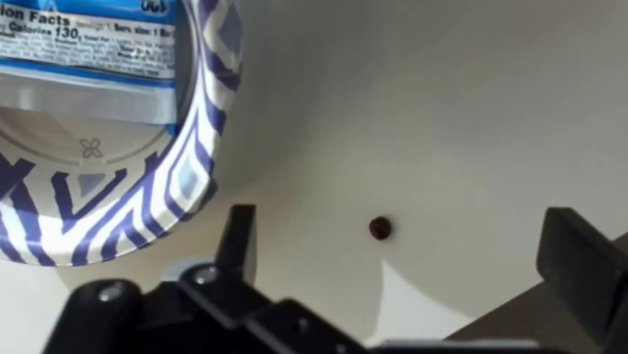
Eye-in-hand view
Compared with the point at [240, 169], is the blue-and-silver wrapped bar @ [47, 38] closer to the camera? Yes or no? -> Yes.
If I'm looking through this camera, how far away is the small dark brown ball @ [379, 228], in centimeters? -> 20.8
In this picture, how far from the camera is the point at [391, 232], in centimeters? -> 21.2
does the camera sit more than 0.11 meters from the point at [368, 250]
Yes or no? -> Yes.
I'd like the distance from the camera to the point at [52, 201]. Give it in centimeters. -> 20.0
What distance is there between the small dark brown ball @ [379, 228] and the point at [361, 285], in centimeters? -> 3.0
